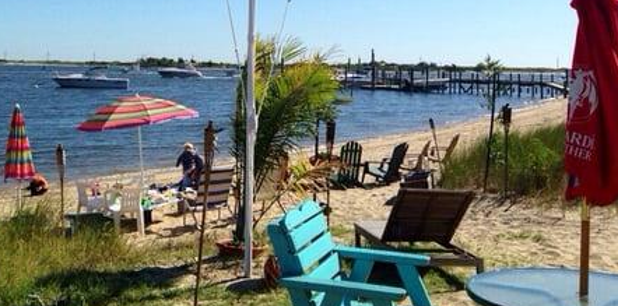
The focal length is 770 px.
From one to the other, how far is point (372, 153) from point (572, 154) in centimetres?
1940

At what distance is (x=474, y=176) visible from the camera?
1217 centimetres

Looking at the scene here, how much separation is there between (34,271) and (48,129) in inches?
1223

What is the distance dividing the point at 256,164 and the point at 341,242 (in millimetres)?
1313

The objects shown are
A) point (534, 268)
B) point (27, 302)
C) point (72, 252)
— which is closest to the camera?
point (534, 268)

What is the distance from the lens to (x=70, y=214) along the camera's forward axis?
10030mm

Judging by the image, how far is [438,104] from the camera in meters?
63.3

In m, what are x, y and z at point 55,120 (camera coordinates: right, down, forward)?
(-13.62, -1.73, 40.68)

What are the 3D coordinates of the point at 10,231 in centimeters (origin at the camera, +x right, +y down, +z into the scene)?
(-285, 75, 722)

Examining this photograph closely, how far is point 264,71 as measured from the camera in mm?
7922

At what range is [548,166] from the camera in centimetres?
1093

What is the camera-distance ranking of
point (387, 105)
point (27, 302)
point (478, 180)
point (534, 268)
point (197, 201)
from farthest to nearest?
point (387, 105) → point (478, 180) → point (197, 201) → point (27, 302) → point (534, 268)

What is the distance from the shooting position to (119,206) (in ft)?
33.4

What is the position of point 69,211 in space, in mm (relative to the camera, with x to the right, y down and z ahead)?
(-3602, 883, 11399)

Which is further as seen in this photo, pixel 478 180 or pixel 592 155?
pixel 478 180

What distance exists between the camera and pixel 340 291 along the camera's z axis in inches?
138

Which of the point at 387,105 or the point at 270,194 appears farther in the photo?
the point at 387,105

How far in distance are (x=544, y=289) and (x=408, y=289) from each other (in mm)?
718

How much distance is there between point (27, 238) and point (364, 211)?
501 centimetres

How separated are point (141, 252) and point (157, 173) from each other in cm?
1143

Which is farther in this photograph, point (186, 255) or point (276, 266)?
point (186, 255)

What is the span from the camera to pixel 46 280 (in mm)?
5969

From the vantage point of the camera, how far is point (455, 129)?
3341cm
